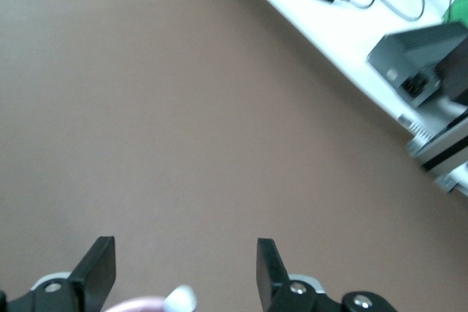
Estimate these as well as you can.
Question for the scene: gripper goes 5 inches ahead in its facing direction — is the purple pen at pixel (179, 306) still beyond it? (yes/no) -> no
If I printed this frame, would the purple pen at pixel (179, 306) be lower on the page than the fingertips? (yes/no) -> yes
